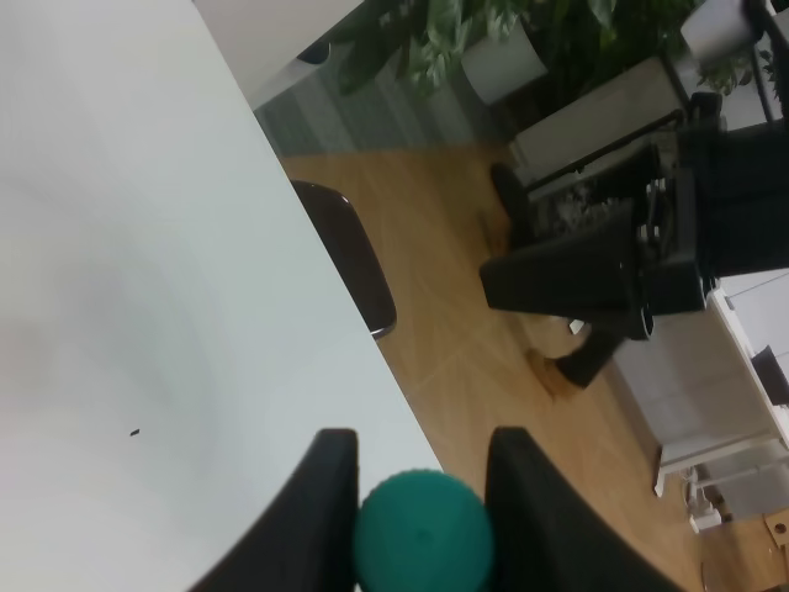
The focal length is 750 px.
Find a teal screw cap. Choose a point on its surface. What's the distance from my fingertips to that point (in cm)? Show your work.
Where the fingertips would meet: pixel (421, 481), depth ≈ 12.4 cm
Teal screw cap: pixel (428, 554), depth ≈ 10.1 cm
Ahead = object depth - fingertip depth = 10.1 - 12.4 = -2.3 cm
Right of the fingertips ≈ 0.0 cm
Down from the fingertips ≈ 0.4 cm
Total distance = √(ahead² + right² + down²) = √((-2.3)² + 0.0² + 0.4²) = 2.3 cm
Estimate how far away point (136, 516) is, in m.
0.355
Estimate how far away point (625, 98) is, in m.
3.872
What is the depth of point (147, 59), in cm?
48.2
